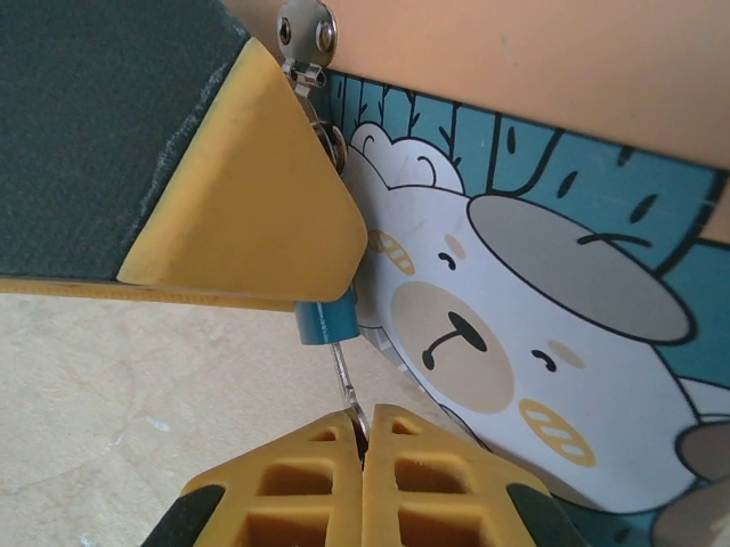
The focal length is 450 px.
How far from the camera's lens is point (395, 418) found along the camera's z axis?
0.09m

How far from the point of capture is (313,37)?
8.1 centimetres

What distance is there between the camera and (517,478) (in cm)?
6.6

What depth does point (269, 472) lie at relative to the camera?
0.07m

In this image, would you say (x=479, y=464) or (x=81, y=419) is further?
(x=81, y=419)

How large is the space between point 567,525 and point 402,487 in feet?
0.09

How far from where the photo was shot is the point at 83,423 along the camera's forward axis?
19.7 centimetres

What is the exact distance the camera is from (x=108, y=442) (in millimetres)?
188

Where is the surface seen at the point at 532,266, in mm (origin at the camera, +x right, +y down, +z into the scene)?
(23, -1, 61)

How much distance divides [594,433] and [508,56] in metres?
0.05

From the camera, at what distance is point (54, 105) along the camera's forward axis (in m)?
0.05

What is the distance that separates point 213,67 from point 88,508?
0.19 m

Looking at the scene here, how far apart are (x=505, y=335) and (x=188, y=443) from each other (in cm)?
15.7

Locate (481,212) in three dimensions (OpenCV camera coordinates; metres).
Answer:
(0.017, -0.009, 0.065)

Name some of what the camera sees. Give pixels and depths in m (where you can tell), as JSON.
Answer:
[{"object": "padlock", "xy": [324, 323], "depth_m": 0.088}, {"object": "key", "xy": [346, 385]}]

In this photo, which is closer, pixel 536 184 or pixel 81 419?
pixel 536 184

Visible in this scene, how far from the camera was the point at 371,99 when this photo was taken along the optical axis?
0.08 m
